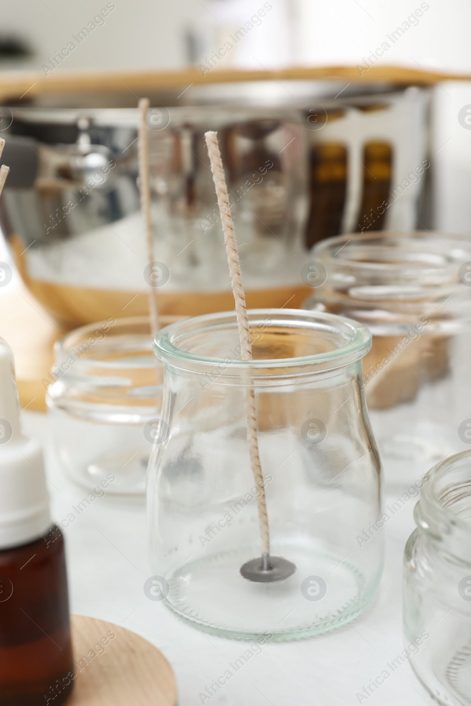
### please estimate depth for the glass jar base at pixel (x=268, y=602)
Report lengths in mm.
Approx. 333 millimeters.

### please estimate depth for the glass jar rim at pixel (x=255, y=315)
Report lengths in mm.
Approx. 356 millimeters.

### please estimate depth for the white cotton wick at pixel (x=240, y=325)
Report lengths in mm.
Approx. 321 millimeters.

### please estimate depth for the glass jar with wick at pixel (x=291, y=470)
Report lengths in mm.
Approx. 339 millimeters.

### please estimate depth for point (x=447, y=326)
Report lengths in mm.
Approx. 426 millimeters.

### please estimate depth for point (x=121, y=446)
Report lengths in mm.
Approx. 439 millimeters.

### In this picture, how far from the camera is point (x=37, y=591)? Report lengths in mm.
Approx. 283 millimeters.

